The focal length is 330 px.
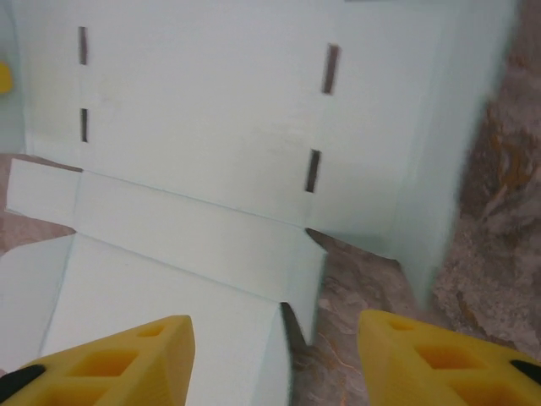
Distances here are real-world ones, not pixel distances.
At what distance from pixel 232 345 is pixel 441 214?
130 mm

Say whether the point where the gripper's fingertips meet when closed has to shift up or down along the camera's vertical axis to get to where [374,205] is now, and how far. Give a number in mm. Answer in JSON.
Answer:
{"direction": "up", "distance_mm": 35}

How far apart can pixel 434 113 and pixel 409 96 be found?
15 mm

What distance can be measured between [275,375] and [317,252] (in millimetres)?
67

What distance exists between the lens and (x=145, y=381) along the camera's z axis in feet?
0.206

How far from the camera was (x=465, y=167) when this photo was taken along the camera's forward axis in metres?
0.167

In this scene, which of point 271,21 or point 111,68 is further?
point 111,68

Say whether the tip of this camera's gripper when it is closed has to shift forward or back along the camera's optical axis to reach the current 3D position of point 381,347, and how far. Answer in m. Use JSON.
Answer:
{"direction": "back", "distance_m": 0.018}

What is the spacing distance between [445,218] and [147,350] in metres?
0.148

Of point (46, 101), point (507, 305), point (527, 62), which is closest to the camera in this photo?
point (507, 305)

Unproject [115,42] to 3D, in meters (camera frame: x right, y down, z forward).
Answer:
(-0.090, -0.092, 0.188)

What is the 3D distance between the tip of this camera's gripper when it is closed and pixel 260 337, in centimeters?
9.2

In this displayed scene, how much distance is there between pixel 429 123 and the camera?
16.1 cm

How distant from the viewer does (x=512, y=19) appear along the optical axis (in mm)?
179

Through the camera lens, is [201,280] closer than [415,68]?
No

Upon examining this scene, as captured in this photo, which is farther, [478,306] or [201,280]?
[201,280]

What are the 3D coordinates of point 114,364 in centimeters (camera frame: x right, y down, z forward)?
(-3.5, 3.5, 7.2)

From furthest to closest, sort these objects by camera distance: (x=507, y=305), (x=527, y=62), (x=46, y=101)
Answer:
(x=46, y=101) > (x=527, y=62) > (x=507, y=305)

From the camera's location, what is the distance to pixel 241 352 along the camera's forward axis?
0.587ft

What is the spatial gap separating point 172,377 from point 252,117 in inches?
5.18

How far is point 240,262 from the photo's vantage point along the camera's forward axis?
0.185m

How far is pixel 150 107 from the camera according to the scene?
0.190 meters

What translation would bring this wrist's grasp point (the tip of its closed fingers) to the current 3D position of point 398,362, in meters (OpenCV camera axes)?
(0.024, -0.003, -0.027)

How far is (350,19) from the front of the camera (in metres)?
0.159

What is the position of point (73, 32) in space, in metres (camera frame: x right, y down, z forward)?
(-0.117, -0.101, 0.194)

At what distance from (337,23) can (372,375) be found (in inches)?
6.02

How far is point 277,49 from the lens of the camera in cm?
16.7
